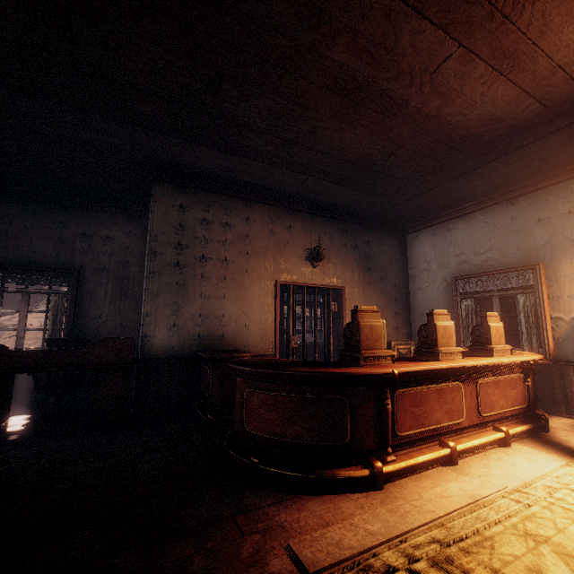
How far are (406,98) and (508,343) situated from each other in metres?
6.23

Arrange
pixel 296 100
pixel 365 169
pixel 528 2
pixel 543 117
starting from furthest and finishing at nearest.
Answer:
pixel 365 169 > pixel 543 117 > pixel 296 100 > pixel 528 2

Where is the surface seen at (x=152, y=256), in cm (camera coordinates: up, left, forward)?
(49, 214, 459)

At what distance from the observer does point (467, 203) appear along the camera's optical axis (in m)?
5.98

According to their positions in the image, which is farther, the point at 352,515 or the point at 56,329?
the point at 56,329

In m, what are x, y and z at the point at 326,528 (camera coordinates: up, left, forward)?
(-1.62, -0.26, 1.92)

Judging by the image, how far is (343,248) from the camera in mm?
6414

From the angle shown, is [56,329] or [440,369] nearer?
[440,369]

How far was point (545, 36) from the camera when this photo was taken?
2.56 meters

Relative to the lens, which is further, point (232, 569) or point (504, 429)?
point (504, 429)

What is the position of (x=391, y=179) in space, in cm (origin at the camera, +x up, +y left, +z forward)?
(189, -184, 506)

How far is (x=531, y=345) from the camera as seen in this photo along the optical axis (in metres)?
4.89

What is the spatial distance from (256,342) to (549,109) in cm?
515

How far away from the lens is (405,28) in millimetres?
2504

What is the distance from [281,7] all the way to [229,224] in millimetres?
3273

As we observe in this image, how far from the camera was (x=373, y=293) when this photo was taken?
6.67 meters

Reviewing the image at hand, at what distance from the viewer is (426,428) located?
2.89 m

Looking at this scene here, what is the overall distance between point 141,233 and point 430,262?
6658 mm

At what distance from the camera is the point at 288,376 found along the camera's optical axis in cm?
272

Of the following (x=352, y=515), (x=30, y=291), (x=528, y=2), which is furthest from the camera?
(x=30, y=291)

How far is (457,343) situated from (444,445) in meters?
3.62

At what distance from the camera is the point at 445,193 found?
5.55 meters

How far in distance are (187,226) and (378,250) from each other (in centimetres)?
437
